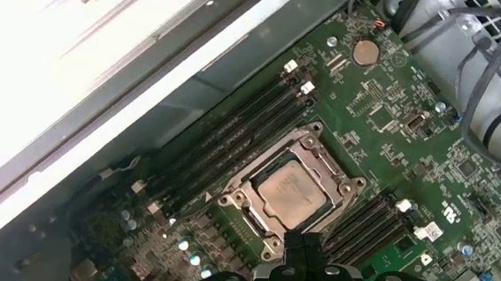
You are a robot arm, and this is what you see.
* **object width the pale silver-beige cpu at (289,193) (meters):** 0.042
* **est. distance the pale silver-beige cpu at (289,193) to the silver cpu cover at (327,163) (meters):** 0.037
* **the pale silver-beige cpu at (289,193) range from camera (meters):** 0.270
